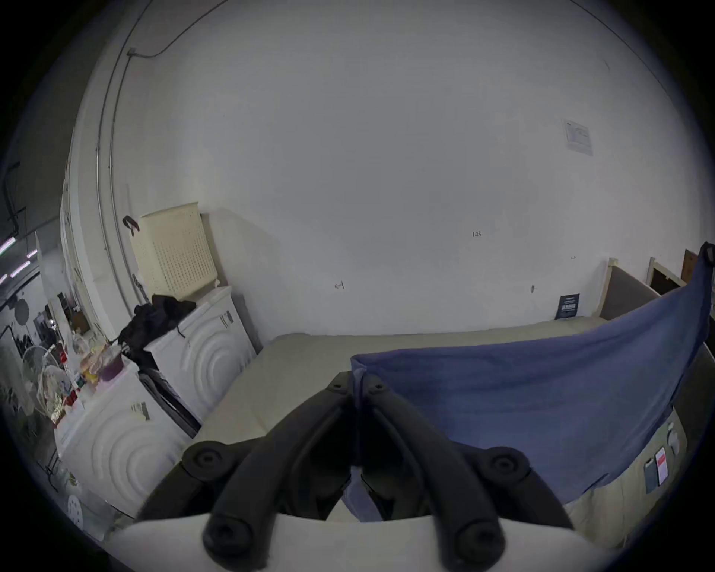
<question>Tell me the distance between the camera and the surface at 333,111. Answer in mm. Number only.</question>
<answer>683</answer>
<question>The surface at 321,302 from the surface at 266,247, distance? Answer in mm. Number only.</question>
<answer>403</answer>
<question>At what distance from the camera does the surface at 384,120 appear? Answer in mm. Number only.</question>
<answer>672</answer>
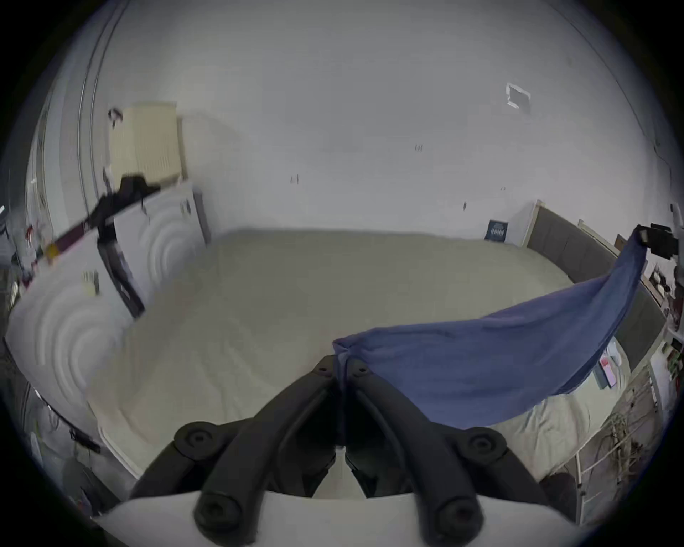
<question>Tell me the distance between the camera and the surface at 288,149. Answer in mm. Number only.</question>
<answer>893</answer>
<question>The surface at 254,253 from the surface at 276,168, distance? Answer in mm. Number only.</question>
<answer>491</answer>
<question>At what distance from the camera does the surface at 416,303 appear? Answer in mm. Number only.</question>
<answer>587</answer>
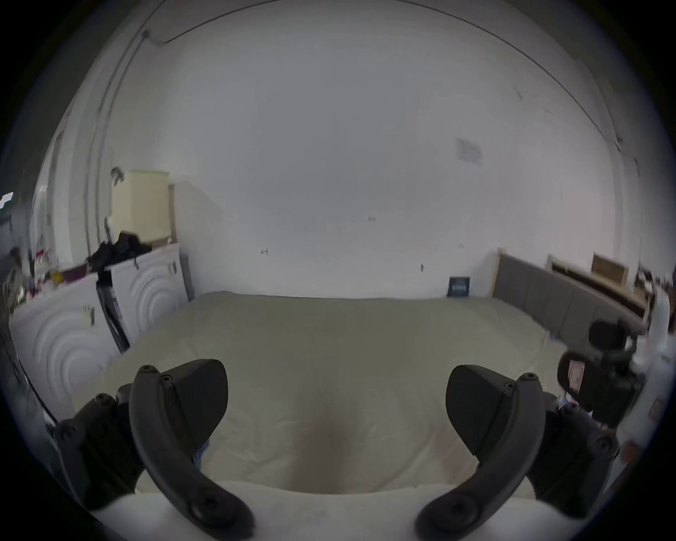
<question>Tell me the distance between the camera and the surface at 397,209. Answer in mm. Number only.</question>
<answer>1103</answer>
<question>The surface at 296,296 from the surface at 397,209, distance? Answer in mm. Number only.</question>
<answer>809</answer>
<question>At what distance from the camera does the surface at 173,257 appear? Answer in mm. Number only.</question>
<answer>970</answer>
